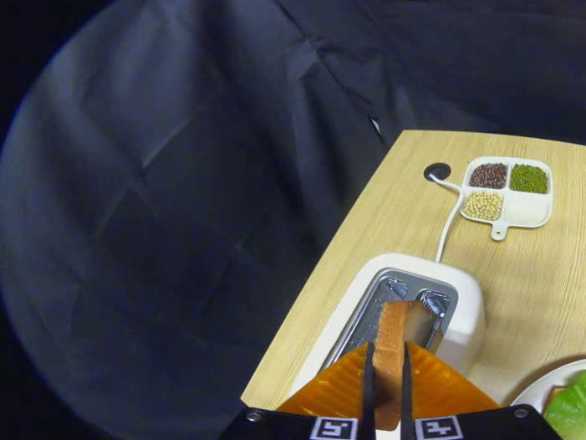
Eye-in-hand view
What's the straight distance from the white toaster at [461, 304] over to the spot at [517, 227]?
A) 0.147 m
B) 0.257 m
B) 0.257 m

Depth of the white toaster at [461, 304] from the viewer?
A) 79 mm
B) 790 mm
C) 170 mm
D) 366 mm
C) 170 mm

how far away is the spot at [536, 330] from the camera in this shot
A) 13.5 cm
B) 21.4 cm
B) 21.4 cm

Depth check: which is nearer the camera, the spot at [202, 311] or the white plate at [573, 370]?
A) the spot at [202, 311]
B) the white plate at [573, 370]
B) the white plate at [573, 370]

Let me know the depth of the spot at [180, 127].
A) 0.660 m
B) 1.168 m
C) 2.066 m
A) 0.660 m

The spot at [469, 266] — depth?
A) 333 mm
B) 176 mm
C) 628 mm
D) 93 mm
A) 333 mm

